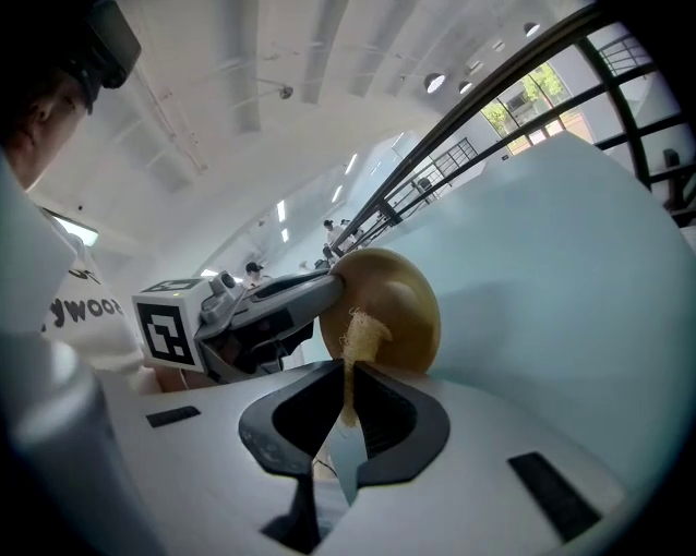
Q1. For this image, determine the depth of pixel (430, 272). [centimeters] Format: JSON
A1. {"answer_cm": 27.2}

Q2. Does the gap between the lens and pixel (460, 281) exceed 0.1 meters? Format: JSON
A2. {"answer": true}

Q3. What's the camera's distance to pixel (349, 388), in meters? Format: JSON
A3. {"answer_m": 0.100}

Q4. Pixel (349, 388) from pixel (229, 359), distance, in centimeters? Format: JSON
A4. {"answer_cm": 11.6}

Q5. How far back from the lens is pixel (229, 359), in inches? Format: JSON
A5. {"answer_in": 5.0}

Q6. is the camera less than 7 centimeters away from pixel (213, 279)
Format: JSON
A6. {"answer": false}

